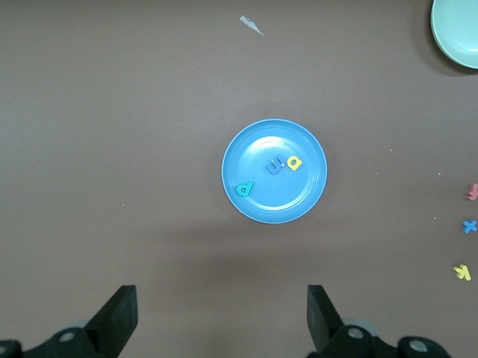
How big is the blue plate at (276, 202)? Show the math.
True span ≈ 19.7 cm
Edges: (221, 171), (326, 171)
Apparent span = 326 − 221 = 105 px
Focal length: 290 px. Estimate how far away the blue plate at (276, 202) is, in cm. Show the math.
Depth = focal length × true span / apparent span = 290 × 19.7 / 105 = 54.4 cm
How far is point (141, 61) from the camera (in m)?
0.552
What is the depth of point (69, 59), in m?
0.554
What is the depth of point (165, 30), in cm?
54.7
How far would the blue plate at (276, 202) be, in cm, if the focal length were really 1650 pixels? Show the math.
Depth = focal length × true span / apparent span = 1650 × 19.7 / 105 = 309.6 cm
